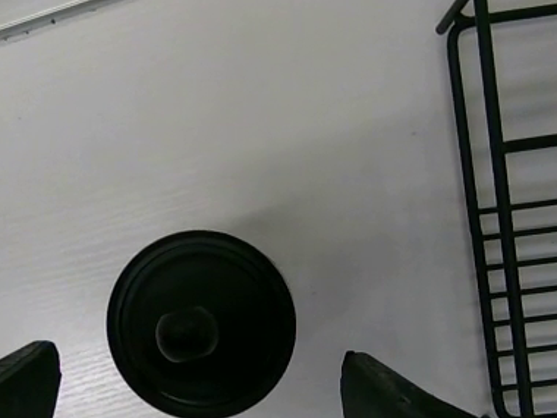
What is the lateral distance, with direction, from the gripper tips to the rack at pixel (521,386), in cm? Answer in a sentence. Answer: The left-right offset of the rack at pixel (521,386) with respect to the end effector is 13.2 cm to the right.
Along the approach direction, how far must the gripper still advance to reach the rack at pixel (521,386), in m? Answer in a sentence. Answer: In the gripper's forward direction, the gap from the tips to the rack at pixel (521,386) measures 0.042 m.
